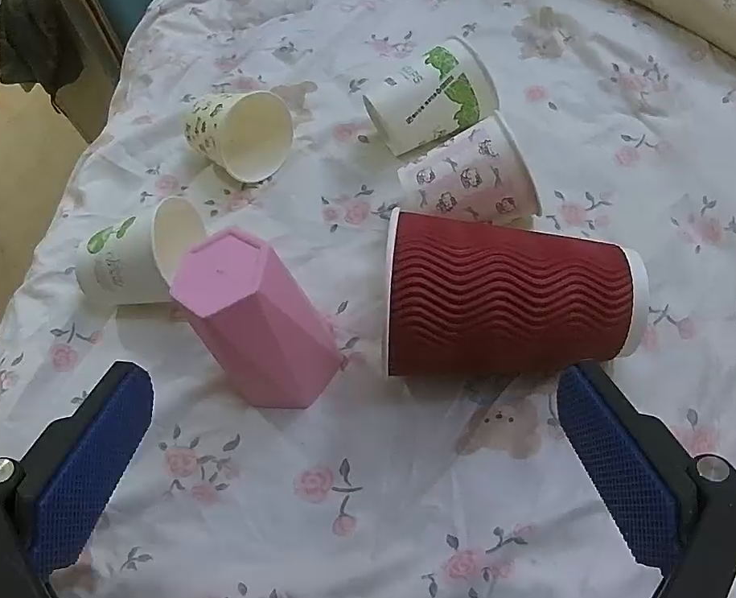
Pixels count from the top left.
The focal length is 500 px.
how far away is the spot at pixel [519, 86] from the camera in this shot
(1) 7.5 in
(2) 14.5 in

2

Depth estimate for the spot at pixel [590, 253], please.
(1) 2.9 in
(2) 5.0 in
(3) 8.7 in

3

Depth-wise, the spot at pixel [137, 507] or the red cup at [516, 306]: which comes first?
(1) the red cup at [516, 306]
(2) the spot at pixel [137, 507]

1

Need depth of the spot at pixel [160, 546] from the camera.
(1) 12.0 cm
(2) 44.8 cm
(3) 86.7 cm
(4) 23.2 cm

4

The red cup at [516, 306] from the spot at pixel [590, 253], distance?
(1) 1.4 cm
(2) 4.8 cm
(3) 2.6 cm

2

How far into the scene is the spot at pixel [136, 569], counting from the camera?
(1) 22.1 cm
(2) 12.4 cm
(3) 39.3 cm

1

